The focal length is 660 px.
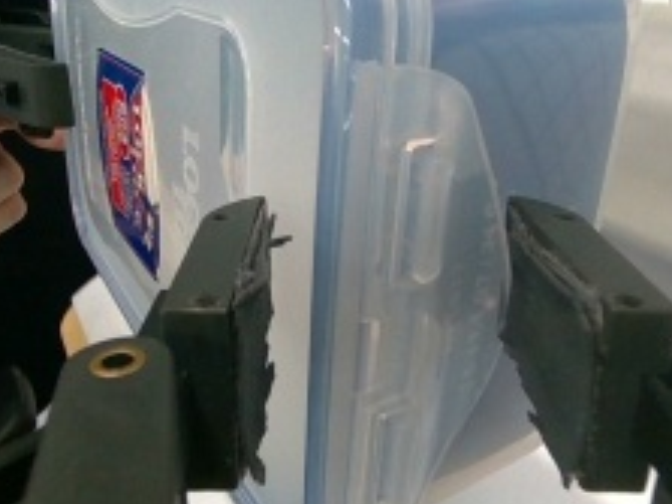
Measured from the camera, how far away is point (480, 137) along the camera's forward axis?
0.351 ft

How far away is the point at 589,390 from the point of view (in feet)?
0.254

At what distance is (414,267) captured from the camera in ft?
0.352

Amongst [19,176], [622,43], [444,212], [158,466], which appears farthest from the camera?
[19,176]

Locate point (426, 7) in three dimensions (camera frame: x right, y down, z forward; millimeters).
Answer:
(13, -34, 91)

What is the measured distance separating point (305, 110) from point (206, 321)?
45 mm

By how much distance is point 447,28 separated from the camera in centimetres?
9.6

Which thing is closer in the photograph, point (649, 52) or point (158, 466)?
point (158, 466)

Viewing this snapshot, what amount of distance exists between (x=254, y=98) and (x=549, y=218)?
0.213 ft

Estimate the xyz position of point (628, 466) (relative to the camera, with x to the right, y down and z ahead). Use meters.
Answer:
(0.035, 0.025, 0.080)

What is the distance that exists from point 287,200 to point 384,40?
3.9cm

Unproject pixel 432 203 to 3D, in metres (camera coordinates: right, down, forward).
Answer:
(0.015, -0.008, 0.102)

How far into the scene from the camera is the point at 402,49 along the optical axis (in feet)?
0.296

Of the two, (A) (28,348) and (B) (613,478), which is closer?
(B) (613,478)

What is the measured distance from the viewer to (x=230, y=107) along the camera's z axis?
0.150m

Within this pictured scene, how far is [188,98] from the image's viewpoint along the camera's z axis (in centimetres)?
17.2

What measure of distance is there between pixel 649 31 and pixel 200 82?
0.312 metres

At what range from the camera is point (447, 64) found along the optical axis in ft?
0.323

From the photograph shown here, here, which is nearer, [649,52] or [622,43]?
[622,43]

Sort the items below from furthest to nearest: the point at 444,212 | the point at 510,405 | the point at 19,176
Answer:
1. the point at 19,176
2. the point at 510,405
3. the point at 444,212

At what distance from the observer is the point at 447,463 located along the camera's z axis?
156 millimetres

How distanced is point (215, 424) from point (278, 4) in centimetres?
7.1

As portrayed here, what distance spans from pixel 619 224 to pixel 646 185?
0.025 metres
